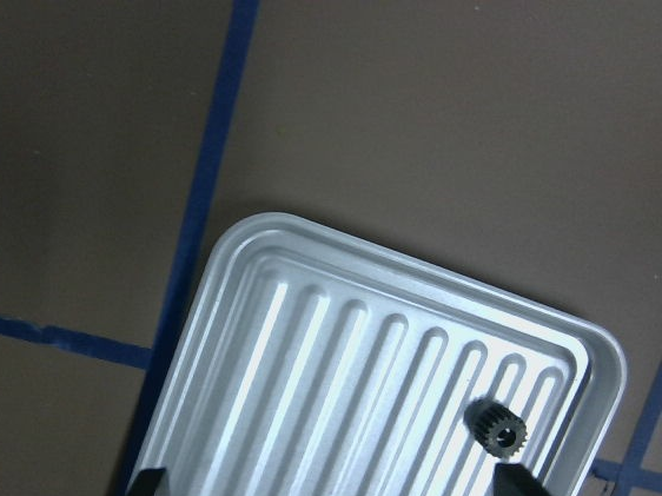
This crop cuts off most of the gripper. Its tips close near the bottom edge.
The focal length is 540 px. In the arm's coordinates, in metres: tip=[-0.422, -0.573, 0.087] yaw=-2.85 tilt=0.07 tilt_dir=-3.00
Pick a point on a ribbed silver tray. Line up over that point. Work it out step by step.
Ribbed silver tray: pixel (312, 441)
Going straight down, the gripper lands at: (300, 391)
Offset right in the picture ≈ 0.005 m
Offset up in the picture ≈ -0.025 m
Picture right, in the arm's axes = (cos(yaw), sin(yaw)) = (cos(-2.85), sin(-2.85)) = (-0.958, -0.287)
Picture up, in the arm's axes = (-sin(yaw), cos(yaw)) = (0.287, -0.958)
Move = offset right · picture right + offset up · picture up = 0.005 · (-0.958, -0.287) + (-0.025) · (0.287, -0.958) = (-0.012, 0.023) m
Target = tip + move = (-0.422, -0.573) + (-0.012, 0.023) = (-0.434, -0.550) m
Distance to move = √((-0.012)² + 0.023²) = 0.026 m
Lined up to begin with (within 0.02 m)? 0.026 ≥ 0.02, so no
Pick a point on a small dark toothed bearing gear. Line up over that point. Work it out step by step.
Small dark toothed bearing gear: pixel (495, 427)
Going straight down, the gripper lands at: (300, 391)
Offset right in the picture ≈ 0.086 m
Offset up in the picture ≈ -0.016 m
Picture right, in the arm's axes = (cos(yaw), sin(yaw)) = (cos(-2.85), sin(-2.85)) = (-0.958, -0.287)
Picture up, in the arm's axes = (-sin(yaw), cos(yaw)) = (0.287, -0.958)
Move = offset right · picture right + offset up · picture up = 0.086 · (-0.958, -0.287) + (-0.016) · (0.287, -0.958) = (-0.087, -0.009) m
Target = tip + move = (-0.422, -0.573) + (-0.087, -0.009) = (-0.509, -0.582) m
Distance to move = √((-0.087)² + (-0.009)²) = 0.087 m
Lined up to begin with (within 0.02 m)? 0.087 ≥ 0.02, so no
